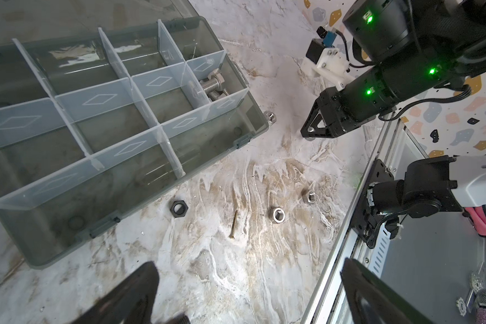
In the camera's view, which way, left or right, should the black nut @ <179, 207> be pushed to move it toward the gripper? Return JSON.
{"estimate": "right"}

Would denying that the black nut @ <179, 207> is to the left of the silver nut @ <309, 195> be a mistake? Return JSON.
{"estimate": "yes"}

